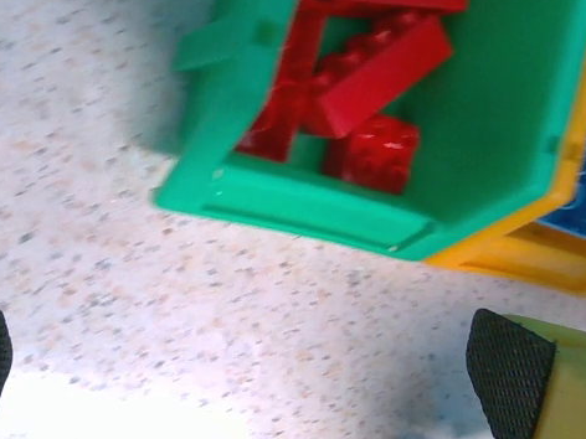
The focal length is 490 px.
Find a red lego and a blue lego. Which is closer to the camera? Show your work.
Red lego: at (383, 62), depth: about 19.0 cm
Blue lego: at (575, 217), depth: about 21.2 cm
Compare the depths: 19.0 < 21.2
Answer: red lego
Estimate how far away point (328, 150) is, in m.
0.21
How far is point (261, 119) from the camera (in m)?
0.18
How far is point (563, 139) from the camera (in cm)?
16.5
